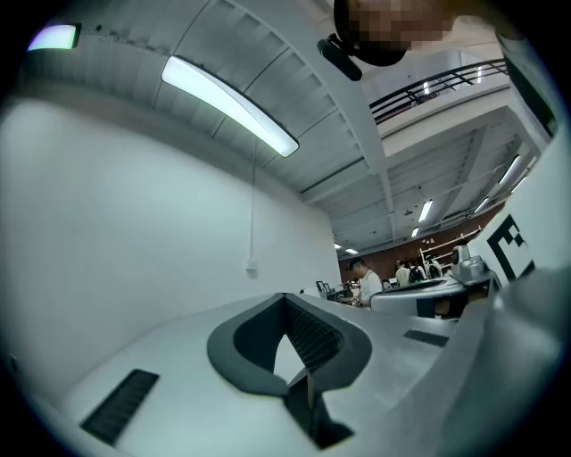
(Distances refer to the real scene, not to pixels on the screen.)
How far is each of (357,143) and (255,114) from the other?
1.31 metres

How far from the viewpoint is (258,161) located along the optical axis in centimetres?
162.8

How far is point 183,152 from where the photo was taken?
0.92m

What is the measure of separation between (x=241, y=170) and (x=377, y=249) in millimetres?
5158

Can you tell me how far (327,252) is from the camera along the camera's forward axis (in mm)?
2329

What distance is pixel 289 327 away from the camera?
97mm

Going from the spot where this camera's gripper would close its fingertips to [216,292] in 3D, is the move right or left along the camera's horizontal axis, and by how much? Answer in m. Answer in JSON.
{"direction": "left", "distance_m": 0.493}

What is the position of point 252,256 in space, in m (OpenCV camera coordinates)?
(-0.299, 0.250, 1.155)

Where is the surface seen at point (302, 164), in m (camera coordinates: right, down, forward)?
(0.220, -0.876, 1.741)

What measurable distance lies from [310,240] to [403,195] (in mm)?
2471

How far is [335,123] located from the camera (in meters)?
1.21

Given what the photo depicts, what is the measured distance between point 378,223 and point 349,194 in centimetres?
199.8

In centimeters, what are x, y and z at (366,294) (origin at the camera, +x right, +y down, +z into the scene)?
(104.5, 85.8, 150.3)

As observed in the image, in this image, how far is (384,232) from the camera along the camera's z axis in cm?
423.1

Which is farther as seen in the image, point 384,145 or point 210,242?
point 384,145

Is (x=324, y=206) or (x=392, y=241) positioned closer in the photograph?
(x=324, y=206)

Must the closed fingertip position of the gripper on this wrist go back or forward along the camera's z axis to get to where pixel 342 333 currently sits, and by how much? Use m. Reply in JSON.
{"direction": "back", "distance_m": 0.060}

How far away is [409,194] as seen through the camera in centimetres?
233.0

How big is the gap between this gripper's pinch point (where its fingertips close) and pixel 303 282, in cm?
158.2

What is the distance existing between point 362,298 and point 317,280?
66.4 cm

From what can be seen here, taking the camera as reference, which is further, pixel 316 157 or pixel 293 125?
pixel 316 157

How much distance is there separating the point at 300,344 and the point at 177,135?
160.8 centimetres

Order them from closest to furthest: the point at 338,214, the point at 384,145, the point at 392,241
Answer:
the point at 384,145, the point at 338,214, the point at 392,241

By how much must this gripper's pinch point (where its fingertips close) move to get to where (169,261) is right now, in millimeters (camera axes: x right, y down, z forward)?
(-726, 155, 561)

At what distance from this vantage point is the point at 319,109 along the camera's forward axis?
107.1 centimetres

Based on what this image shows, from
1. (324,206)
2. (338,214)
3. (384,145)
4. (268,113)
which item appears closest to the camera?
(268,113)

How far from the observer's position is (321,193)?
2070 mm
